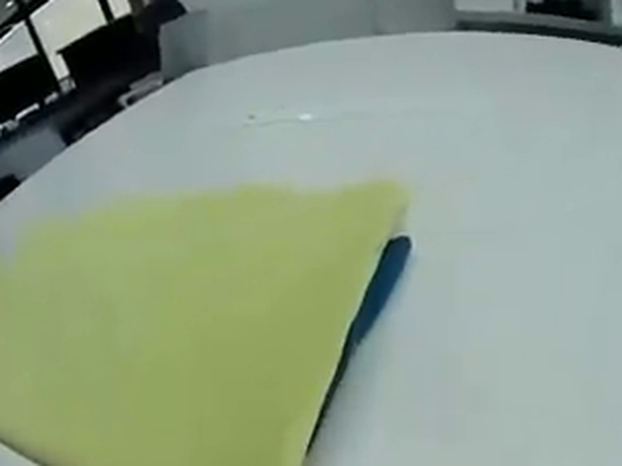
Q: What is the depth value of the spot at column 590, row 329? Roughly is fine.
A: About 15 centimeters.
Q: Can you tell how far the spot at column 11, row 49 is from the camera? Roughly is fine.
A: Approximately 338 centimeters.
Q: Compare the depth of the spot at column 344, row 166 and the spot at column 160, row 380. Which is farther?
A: The spot at column 344, row 166 is further away.
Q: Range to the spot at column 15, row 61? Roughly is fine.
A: About 345 centimeters.
